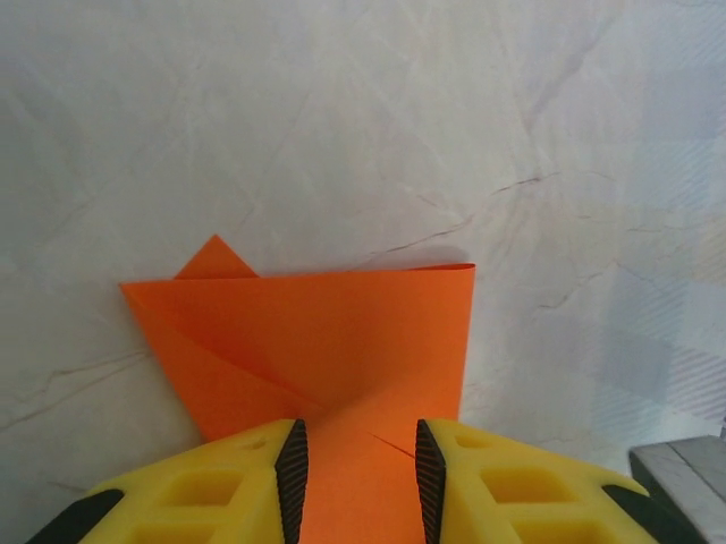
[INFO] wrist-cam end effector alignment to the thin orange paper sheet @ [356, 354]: 0.00 m left and 0.01 m up.
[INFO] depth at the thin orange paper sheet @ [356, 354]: 0.10 m.
